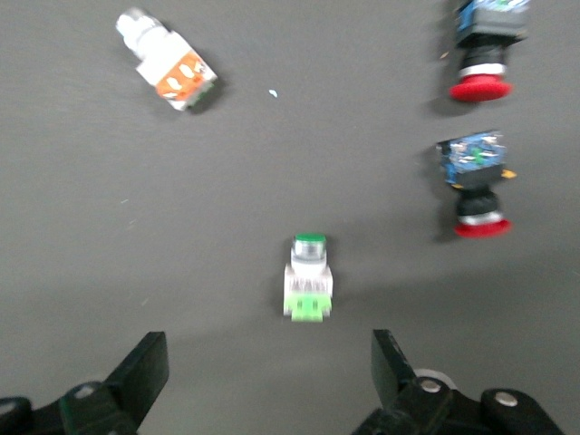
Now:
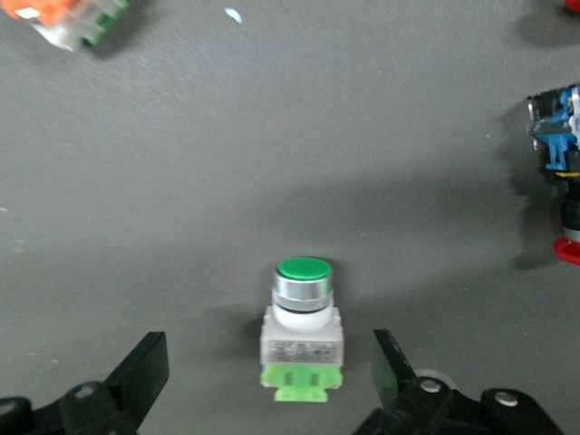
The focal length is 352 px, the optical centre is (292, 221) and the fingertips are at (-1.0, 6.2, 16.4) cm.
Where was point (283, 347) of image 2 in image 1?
[298, 284]
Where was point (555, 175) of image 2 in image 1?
[452, 186]
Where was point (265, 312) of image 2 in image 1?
[287, 265]
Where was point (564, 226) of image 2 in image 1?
[456, 214]
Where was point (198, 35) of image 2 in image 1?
[252, 104]
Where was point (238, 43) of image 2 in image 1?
[275, 109]
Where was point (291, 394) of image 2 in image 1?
[301, 316]
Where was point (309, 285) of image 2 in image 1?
[313, 247]
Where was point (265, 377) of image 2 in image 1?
[286, 304]
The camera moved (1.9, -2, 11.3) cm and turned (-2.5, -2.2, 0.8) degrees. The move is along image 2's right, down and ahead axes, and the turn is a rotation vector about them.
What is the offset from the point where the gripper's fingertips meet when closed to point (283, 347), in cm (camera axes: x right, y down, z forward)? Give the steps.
Match in image 1: (298, 284)
Lens distortion: small
Without the rotation = (298, 284) rotated by (2.5, 2.2, -0.8) degrees = (312, 268)
Shift in y = 268 - 347 = -79 px
Pixels from centre = 268 - 221 = 47 px
Depth = (focal length × move down - pixels from centre × move ahead) / shift = (352 × (-2) - 47 × 11.3) / (-79) = (-704 - 531.1) / (-79) = -1235.1 / (-79) = 15.6 cm
Right of the camera = (x - centre x) × depth / focal length = (283 - 292) × 15.6 / 352 = -0.4 cm
Down from the camera = (y - centre y) × depth / focal length = (347 - 221) × 15.6 / 352 = 5.6 cm
Offset = (right, down, depth) - fingertips = (-0.4, 5.6, 15.6) - (-1.0, 6.2, 16.4) = (0.6, -0.6, -0.8) cm
Between the fingers? yes
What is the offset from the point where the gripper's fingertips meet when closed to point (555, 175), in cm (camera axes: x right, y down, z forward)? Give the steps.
Match in image 1: (452, 186)
Lens distortion: small
Without the rotation = (452, 186) rotated by (2.5, 2.2, -0.8) degrees = (469, 167)
Shift in x = 469 - 555 = -86 px
Pixels from centre = 469 - 292 = 177 px
Depth = (focal length × move right - pixels from centre × move ahead) / shift = (352 × 1.9 - 177 × 11.3) / (-86) = (668.8 - 2000.1) / (-86) = -1331.3 / (-86) = 15.5 cm
Right of the camera = (x - centre x) × depth / focal length = (555 - 292) × 15.5 / 352 = 11.6 cm
Down from the camera = (y - centre y) × depth / focal length = (175 - 221) × 15.5 / 352 = -2.0 cm
Offset = (right, down, depth) - fingertips = (11.6, -2.0, 15.5) - (-1.0, 6.2, 16.4) = (12.6, -8.2, -0.9) cm
Between the fingers? no
